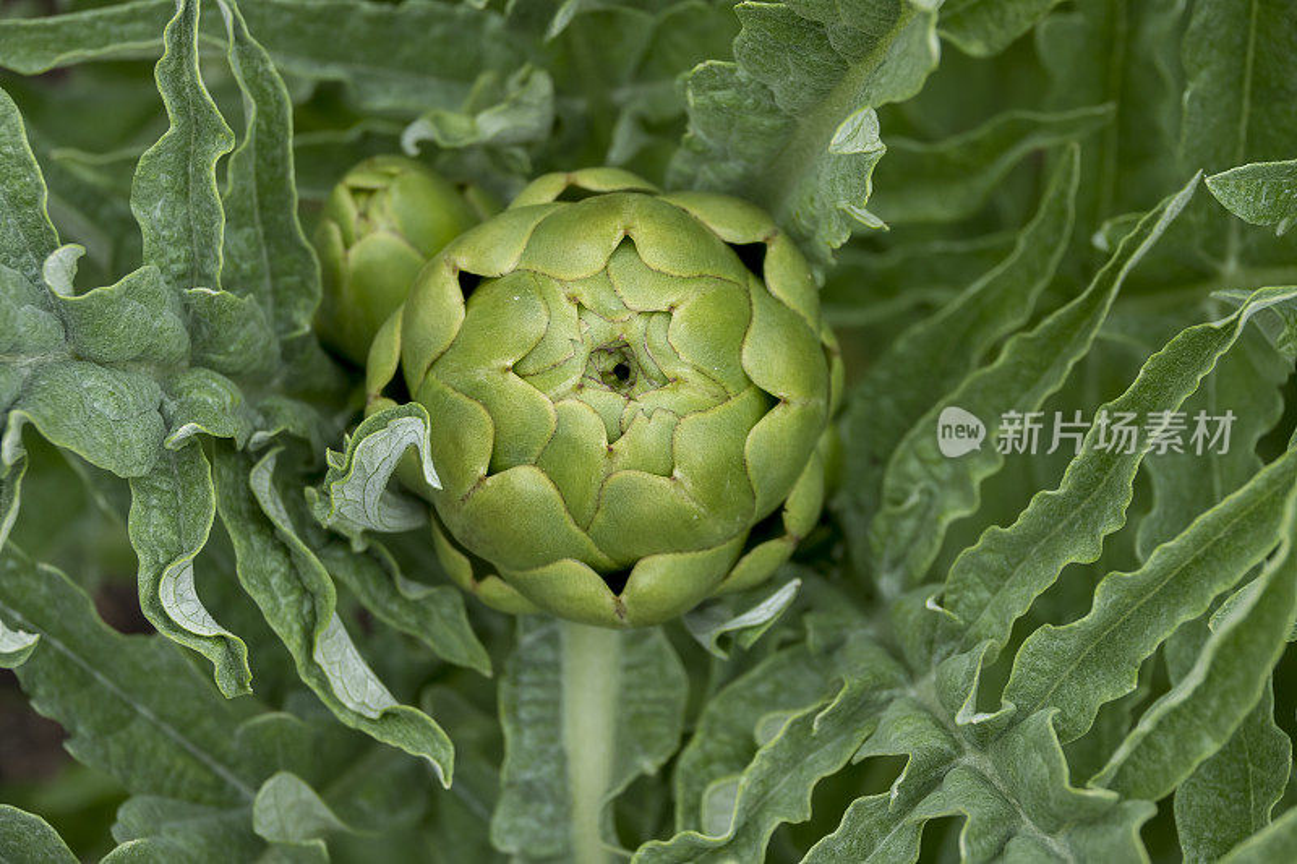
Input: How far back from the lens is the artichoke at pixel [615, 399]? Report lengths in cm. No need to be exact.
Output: 45
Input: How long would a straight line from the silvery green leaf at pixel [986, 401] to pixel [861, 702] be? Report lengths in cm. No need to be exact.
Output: 7
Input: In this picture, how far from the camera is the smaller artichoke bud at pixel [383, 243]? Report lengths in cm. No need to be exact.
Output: 49
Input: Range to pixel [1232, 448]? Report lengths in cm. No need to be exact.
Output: 52
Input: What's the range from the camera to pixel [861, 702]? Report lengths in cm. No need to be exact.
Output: 49
